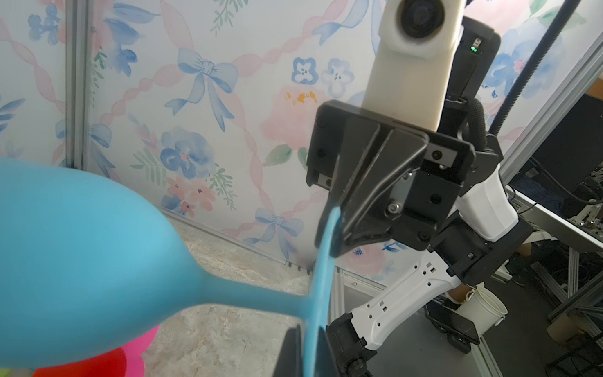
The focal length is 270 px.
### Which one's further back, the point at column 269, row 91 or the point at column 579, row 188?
point at column 579, row 188

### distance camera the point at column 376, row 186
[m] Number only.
0.134

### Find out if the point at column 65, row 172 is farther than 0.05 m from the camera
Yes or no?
Yes

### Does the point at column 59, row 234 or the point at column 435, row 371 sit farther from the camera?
point at column 435, row 371

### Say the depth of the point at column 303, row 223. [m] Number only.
0.798

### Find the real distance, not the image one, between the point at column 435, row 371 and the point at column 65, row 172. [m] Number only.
0.855

